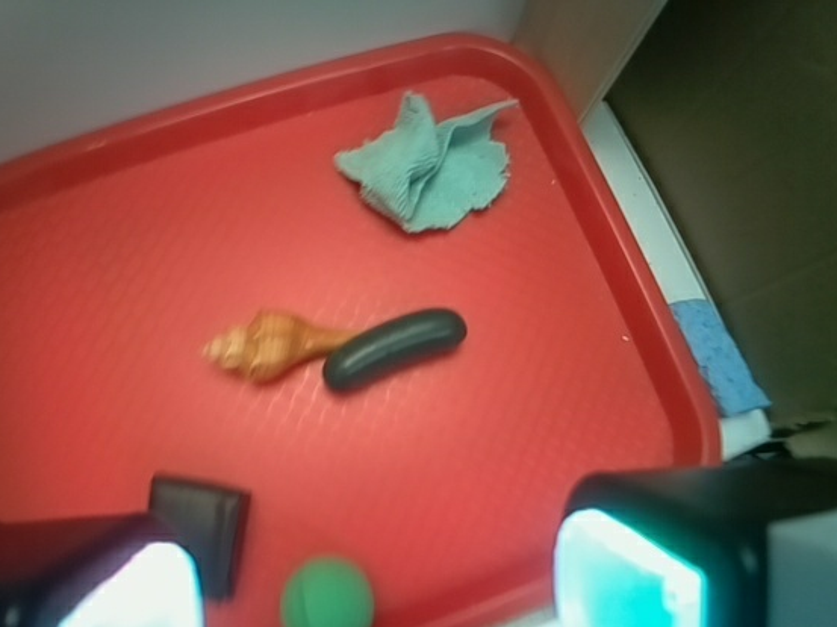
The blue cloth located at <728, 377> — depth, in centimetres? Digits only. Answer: 25.6
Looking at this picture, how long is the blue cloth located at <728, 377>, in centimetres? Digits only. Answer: 6.6
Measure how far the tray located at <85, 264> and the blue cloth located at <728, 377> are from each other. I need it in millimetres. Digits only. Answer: 348
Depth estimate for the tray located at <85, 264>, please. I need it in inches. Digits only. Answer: 10.2
